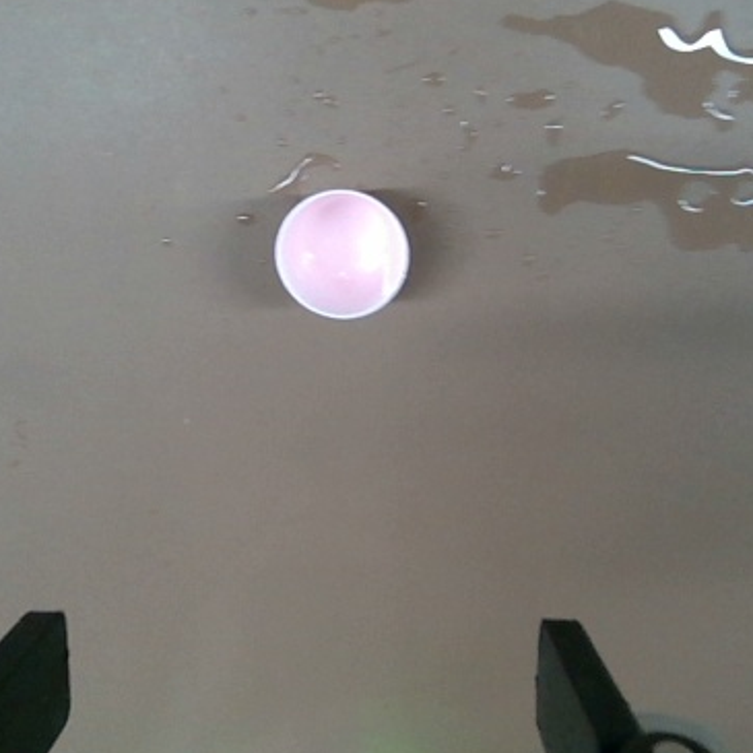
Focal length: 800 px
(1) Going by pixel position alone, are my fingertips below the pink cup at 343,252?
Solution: yes
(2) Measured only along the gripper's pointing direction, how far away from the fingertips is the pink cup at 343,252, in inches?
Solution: 14
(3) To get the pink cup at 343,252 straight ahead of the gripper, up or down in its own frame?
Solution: up
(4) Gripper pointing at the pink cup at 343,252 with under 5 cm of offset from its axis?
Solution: no
